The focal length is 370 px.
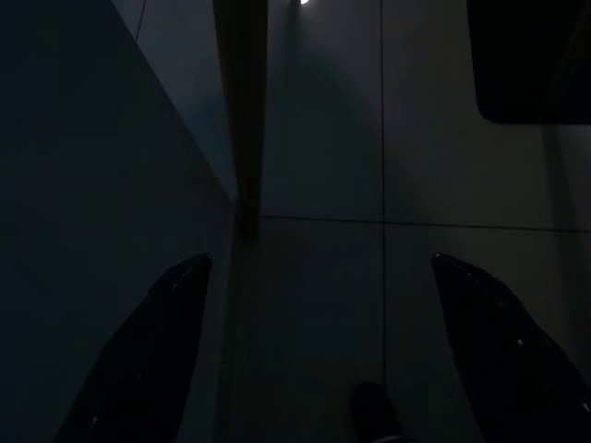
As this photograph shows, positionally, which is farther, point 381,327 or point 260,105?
point 381,327

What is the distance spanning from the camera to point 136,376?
0.069m

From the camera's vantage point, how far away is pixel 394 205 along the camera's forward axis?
0.728m

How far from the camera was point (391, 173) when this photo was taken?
2.453 ft

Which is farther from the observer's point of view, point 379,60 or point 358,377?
point 379,60

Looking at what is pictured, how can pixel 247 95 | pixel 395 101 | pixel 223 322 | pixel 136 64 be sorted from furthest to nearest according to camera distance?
pixel 395 101
pixel 223 322
pixel 247 95
pixel 136 64

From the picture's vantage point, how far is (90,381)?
0.069 metres

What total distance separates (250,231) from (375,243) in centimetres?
23.9

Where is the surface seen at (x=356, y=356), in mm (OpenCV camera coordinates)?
(110, 236, 650)

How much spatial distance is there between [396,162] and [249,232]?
1.081ft

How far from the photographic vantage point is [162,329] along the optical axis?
79mm

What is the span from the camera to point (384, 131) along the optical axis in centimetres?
77.7

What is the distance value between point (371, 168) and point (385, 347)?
346mm

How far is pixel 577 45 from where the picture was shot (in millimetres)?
654

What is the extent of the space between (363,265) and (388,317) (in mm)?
104

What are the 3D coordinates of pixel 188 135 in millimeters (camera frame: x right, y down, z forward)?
(-127, -105, 441)

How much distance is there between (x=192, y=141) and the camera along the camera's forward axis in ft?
1.482

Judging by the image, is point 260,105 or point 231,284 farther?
point 231,284

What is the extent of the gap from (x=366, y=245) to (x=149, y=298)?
641 millimetres

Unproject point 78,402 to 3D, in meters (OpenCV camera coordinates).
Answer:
(-0.039, 0.032, 0.065)

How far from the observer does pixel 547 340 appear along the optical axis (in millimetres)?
75

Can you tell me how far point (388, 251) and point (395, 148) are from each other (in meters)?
0.221

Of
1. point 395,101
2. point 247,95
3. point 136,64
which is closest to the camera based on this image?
point 136,64
